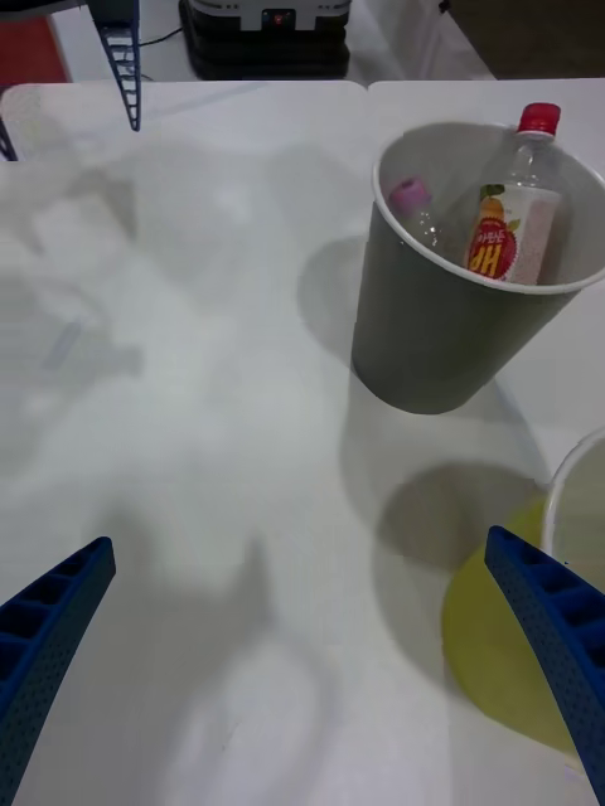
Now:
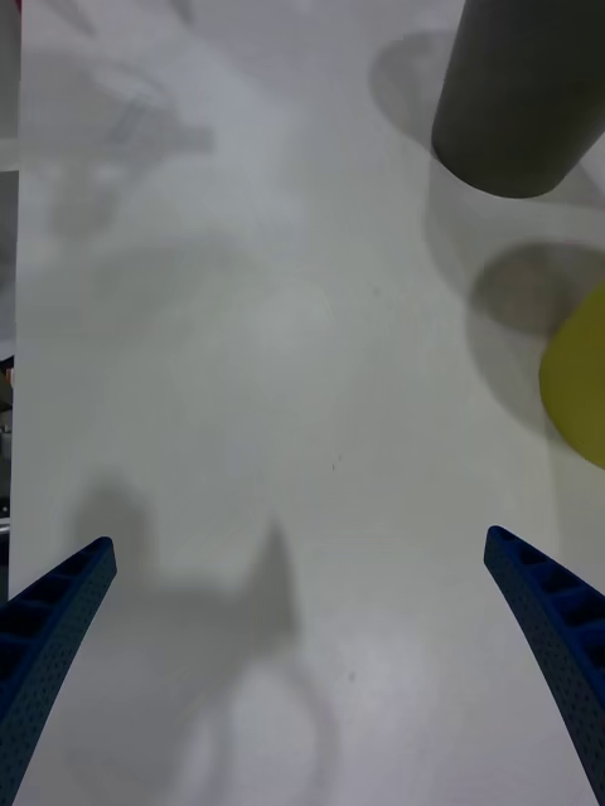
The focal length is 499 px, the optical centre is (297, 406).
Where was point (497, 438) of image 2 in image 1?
[395, 693]
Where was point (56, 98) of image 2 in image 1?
out of view
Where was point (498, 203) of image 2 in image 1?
[412, 421]
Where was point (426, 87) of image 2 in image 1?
[351, 296]
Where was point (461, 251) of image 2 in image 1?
[373, 477]
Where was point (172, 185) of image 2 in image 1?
[98, 414]
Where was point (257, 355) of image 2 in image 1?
[163, 605]
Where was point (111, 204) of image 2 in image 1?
[37, 438]
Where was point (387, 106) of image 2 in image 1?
[312, 318]
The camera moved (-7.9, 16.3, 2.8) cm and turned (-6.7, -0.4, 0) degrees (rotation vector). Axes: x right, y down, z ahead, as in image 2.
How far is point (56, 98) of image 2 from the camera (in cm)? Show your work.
Match in image 1: out of view, so can't triangulate
Depth ≈ 50.3 cm
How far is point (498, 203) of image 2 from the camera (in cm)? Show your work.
Match in image 1: (412, 421)
Lens distortion: small
Without the rotation = (412, 421) rotated by (6.7, 0.4, 0) degrees = (416, 363)
Shift in y = 363 - 203 = 160 px
Pixels from centre = 363 - 406 = -43 px
Depth = (focal length · move down - pixels from centre · move ahead) / shift = (499 · 16.3 - (-43) · 2.8) / 160 = (8133.7 - (-120.4)) / 160 = 8254.1 / 160 = 51.6 cm
